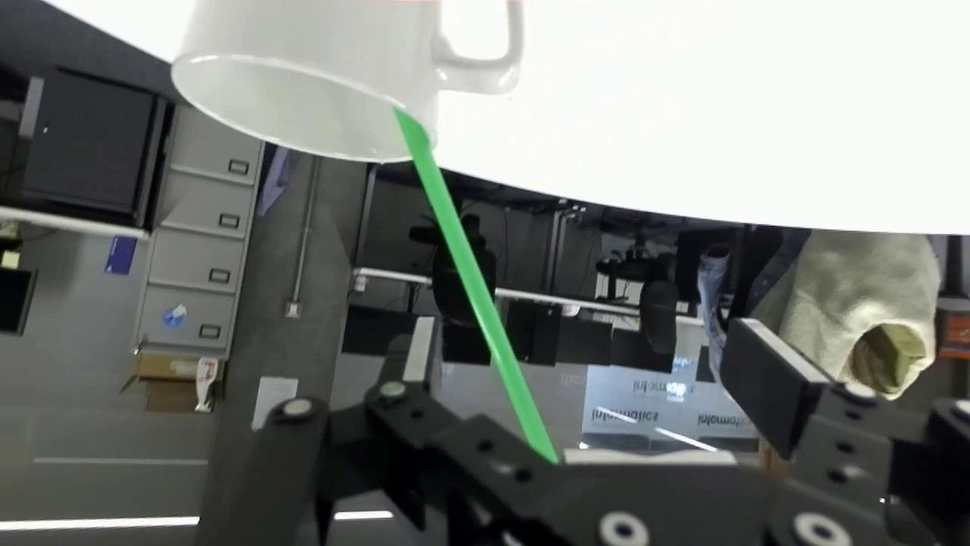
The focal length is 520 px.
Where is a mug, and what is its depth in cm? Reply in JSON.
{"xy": [317, 46], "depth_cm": 14.8}
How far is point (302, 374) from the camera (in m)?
3.098
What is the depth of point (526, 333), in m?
3.959
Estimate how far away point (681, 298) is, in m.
3.811
